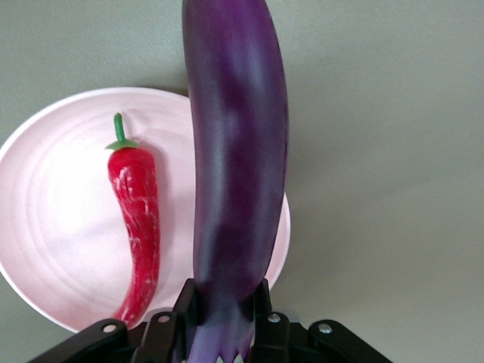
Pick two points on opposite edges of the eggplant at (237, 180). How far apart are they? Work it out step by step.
Real size ~ 3.6 cm
Edges: (196, 181), (284, 179)
Size in the image = sqrt((284 - 196)**2 + (181 - 179)**2) = 88 px
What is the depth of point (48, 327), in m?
0.239
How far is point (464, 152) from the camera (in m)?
0.226
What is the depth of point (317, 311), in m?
0.266
